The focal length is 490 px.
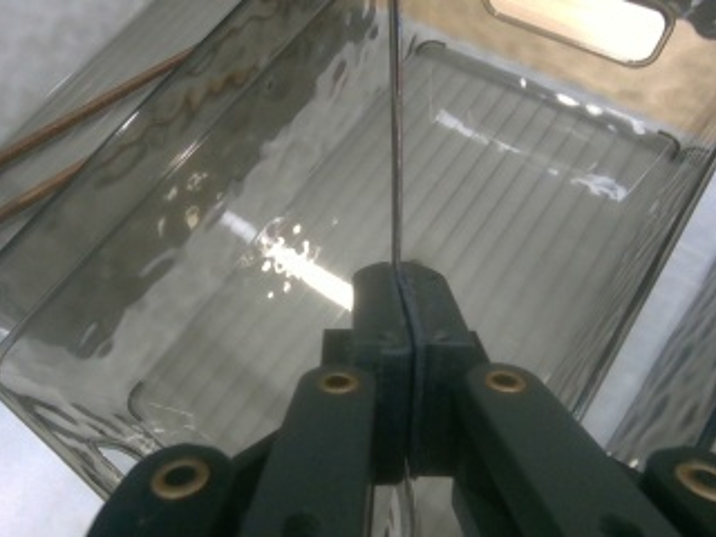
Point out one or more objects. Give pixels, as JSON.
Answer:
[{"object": "thin metal utensil", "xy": [397, 164]}]

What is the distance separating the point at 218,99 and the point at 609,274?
188 millimetres

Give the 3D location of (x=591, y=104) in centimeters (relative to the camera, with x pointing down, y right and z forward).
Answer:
(-8.5, 12.1, 25.2)

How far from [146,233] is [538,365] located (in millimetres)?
166

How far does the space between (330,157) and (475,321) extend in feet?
0.376

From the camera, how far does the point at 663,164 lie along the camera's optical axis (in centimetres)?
23.5

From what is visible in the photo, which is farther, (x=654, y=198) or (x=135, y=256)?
(x=654, y=198)

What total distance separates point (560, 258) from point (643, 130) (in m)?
0.084

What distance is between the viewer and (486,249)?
0.229 metres

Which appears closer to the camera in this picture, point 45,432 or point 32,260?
point 45,432

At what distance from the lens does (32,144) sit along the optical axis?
0.935ft

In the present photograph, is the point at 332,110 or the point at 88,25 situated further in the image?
the point at 88,25

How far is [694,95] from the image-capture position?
0.219 meters

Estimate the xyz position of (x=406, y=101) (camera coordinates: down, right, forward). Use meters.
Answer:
(-0.092, 0.026, 0.269)

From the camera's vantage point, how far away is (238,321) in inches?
9.00

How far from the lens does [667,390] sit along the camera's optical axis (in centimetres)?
16.6

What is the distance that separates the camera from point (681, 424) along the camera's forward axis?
135mm

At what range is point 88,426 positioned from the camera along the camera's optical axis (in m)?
0.168
